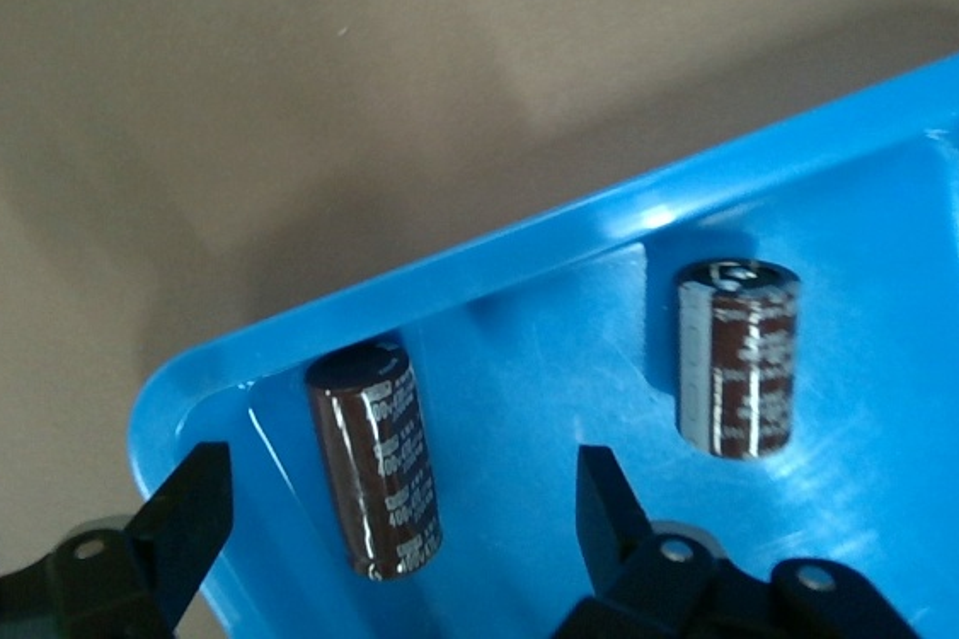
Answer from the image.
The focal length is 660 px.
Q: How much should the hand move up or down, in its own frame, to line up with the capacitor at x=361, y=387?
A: 0.023 m up
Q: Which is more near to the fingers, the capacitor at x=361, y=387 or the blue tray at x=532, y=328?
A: The capacitor
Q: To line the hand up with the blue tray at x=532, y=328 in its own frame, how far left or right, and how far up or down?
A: 0.036 m right, 0.033 m up
